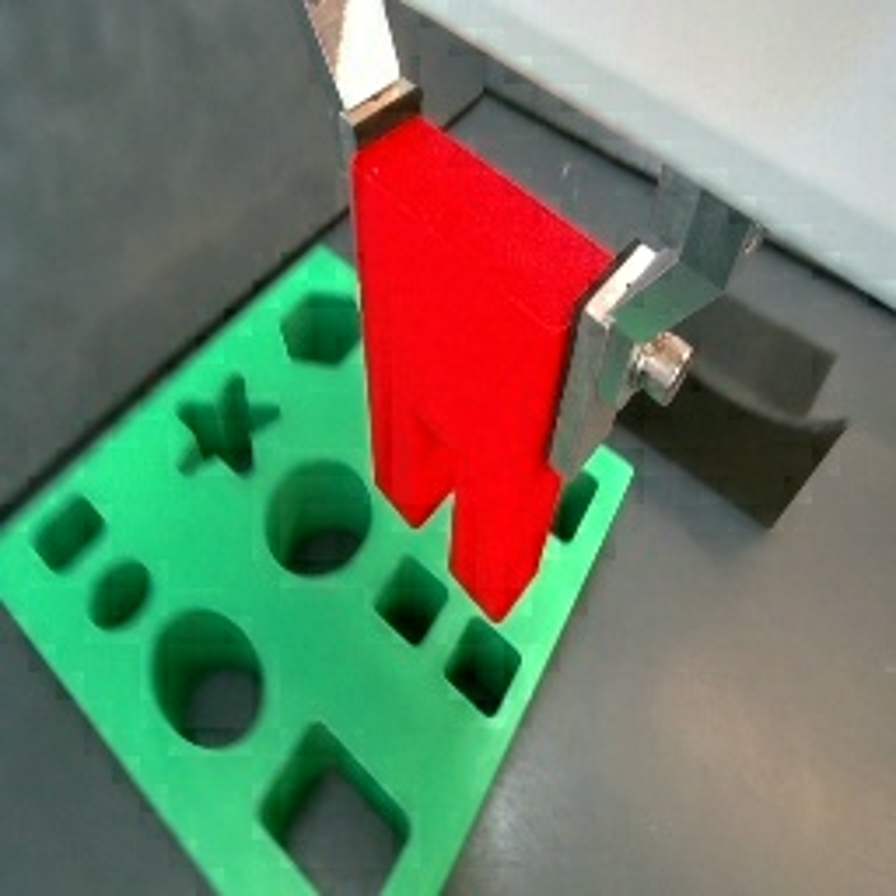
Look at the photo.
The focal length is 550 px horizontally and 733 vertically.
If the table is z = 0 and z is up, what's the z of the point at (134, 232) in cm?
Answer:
Approximately 5.3 cm
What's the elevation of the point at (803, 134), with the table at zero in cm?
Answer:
Approximately 24.9 cm
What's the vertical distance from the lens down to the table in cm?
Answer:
Approximately 27.8 cm
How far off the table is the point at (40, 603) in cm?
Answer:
Approximately 5.0 cm
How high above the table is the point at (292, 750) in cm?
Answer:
Approximately 4.8 cm
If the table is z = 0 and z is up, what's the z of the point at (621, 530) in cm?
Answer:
Approximately 0.0 cm
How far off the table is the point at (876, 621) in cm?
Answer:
Approximately 0.0 cm
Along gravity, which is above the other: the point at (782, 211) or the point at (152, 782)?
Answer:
The point at (782, 211)
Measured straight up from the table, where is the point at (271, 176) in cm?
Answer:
Approximately 3.7 cm
